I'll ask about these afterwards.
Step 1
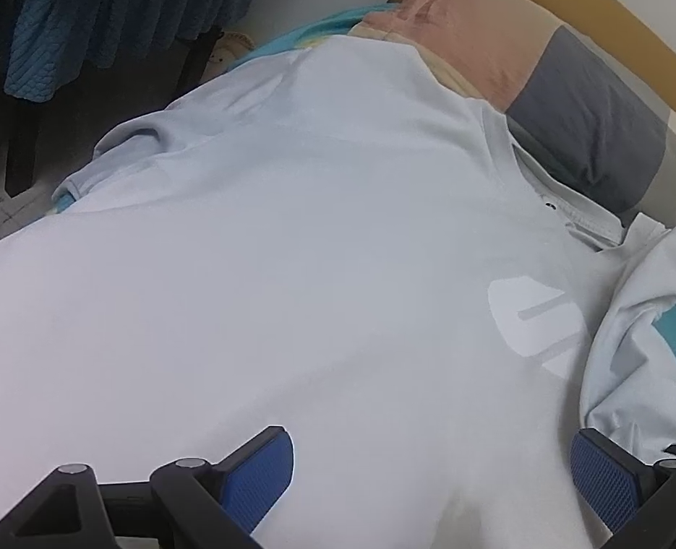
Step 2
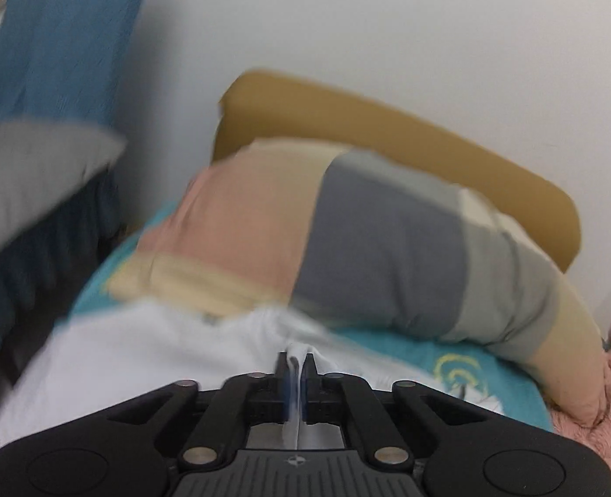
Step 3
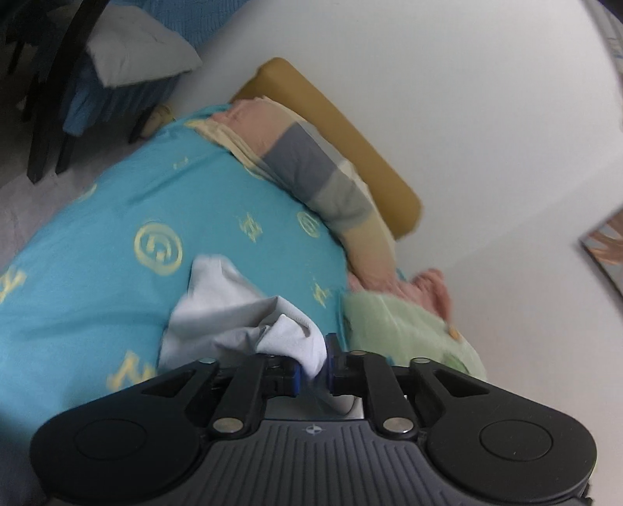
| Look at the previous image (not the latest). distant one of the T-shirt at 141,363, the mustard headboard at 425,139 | the mustard headboard |
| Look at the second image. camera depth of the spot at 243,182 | 12.0 in |
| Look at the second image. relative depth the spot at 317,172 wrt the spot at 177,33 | -11.4 in |
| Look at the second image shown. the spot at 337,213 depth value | 11.4 in |
